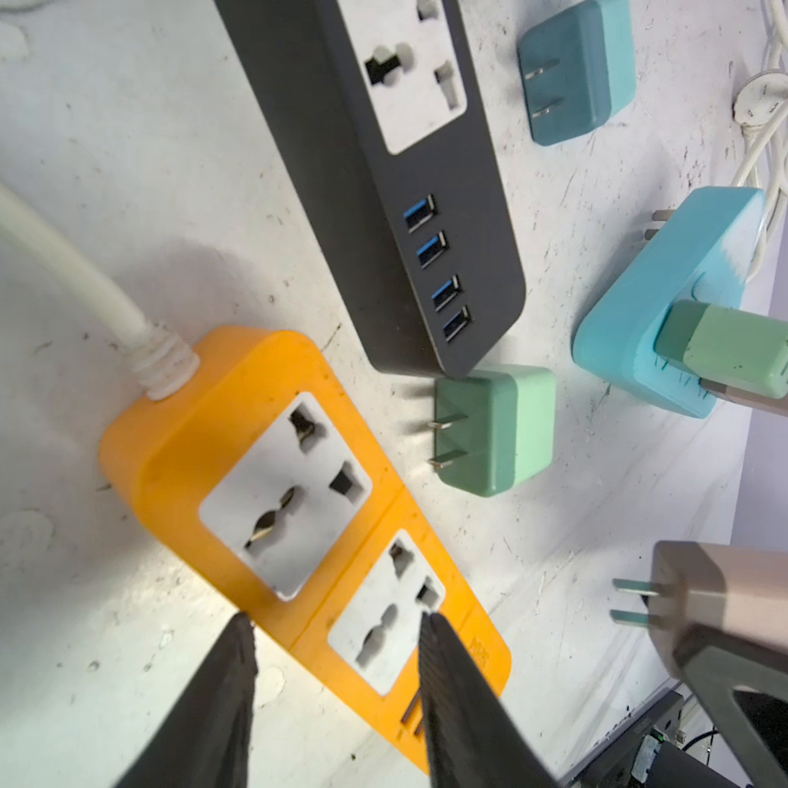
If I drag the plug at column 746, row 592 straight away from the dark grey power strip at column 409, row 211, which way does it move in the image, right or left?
right

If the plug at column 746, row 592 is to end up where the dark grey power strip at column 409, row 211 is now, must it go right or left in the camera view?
left

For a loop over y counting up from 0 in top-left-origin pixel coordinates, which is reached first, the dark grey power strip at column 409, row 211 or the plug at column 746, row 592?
the dark grey power strip

